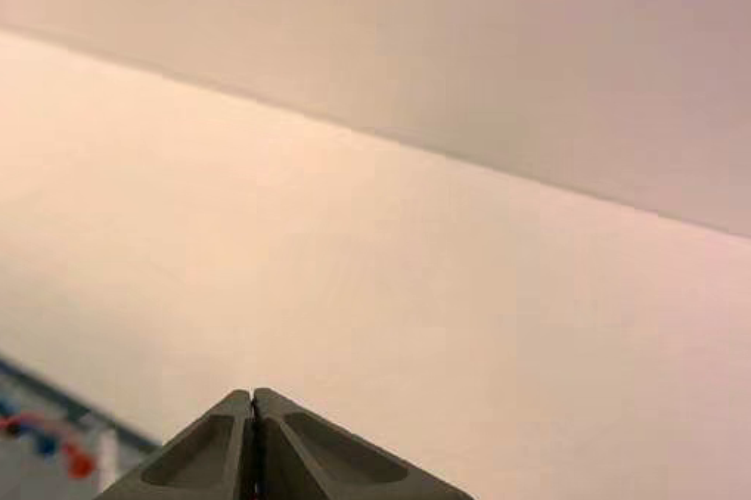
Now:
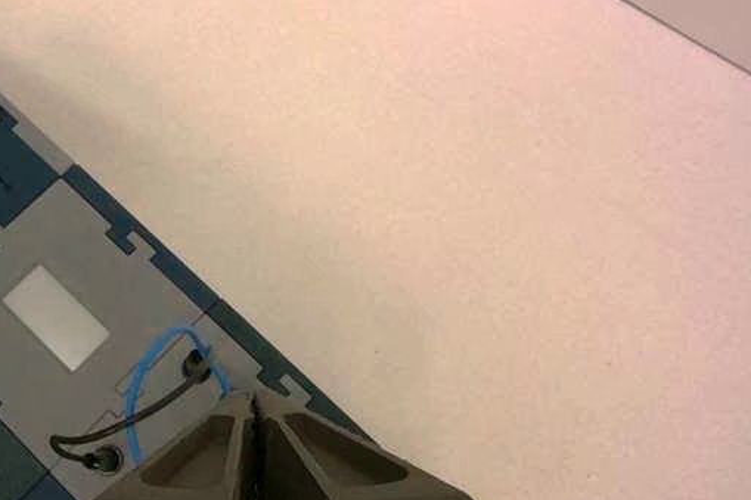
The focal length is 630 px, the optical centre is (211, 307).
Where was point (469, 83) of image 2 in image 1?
[222, 192]
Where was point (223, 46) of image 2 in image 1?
[30, 206]
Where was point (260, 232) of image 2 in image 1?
[79, 333]
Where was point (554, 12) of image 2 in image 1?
[273, 133]
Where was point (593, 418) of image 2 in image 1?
[374, 409]
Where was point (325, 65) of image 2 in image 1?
[111, 203]
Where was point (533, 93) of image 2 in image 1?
[271, 189]
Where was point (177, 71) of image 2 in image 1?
out of view
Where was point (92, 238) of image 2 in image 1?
out of view
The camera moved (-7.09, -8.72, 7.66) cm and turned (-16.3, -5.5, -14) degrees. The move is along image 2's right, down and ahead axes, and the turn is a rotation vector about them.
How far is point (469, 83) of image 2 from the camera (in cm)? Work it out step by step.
Match in image 1: (222, 192)
Lens distortion: small
With the camera's turn undone = (222, 192) rotated by (16.3, 5.5, 14) degrees = (341, 6)
Shift in x = 341 - 469 = -128 px
Pixels from centre = 341 - 211 = 130 px
Depth = (focal length * move right - pixels from centre * move ahead) / shift = (630 * (-7.09) - 130 * 7.66) / (-128) = (-4466.7 - 995.8) / (-128) = -5462.5 / (-128) = 42.7 cm
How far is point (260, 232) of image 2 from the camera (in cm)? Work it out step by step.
Match in image 1: (79, 333)
Lens distortion: small
With the camera's turn undone = (79, 333) rotated by (16.3, 5.5, 14) degrees = (157, 127)
Shift in y = 127 - 232 = -105 px
Pixels from centre = 127 - 307 = -180 px
Depth = (focal length * move down - pixels from centre * move ahead) / shift = (630 * (-8.72) - (-180) * 7.66) / (-105) = (-5493.6 - (-1378.8)) / (-105) = -4114.8 / (-105) = 39.2 cm
